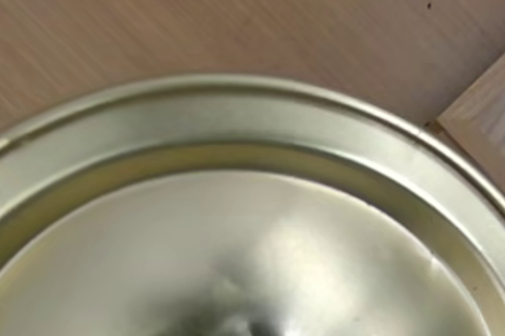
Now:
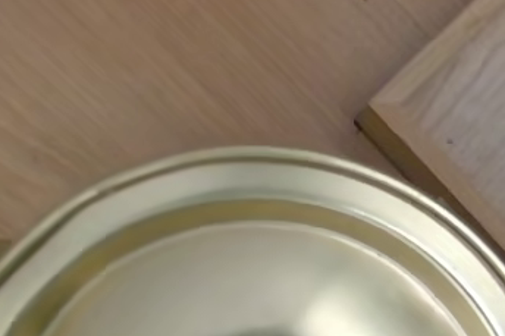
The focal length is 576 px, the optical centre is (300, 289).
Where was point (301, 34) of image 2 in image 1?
[362, 45]
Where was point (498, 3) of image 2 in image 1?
out of view
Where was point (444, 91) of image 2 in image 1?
out of view
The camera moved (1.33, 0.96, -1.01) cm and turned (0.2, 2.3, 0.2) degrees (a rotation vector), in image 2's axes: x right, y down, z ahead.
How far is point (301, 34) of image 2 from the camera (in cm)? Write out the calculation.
Same point in image 1: (362, 45)
Lens distortion: small
Corrected for the turn = (362, 45) rotated by (-0.2, -2.3, -0.2) degrees = (338, 48)
Parallax in x = 338 - 301 = 37 px
Pixels from centre = 338 - 300 = 38 px
Depth = (focal length * move right - pixels from centre * move ahead) / parallax = (576 * 1.33 - 38 * (-1.01)) / 37 = (766.08 - (-38.38)) / 37 = 804.46 / 37 = 21.7 cm
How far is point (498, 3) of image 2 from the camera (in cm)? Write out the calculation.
Same point in image 1: out of view, so can't triangulate
Estimated depth ~ 19.8 cm
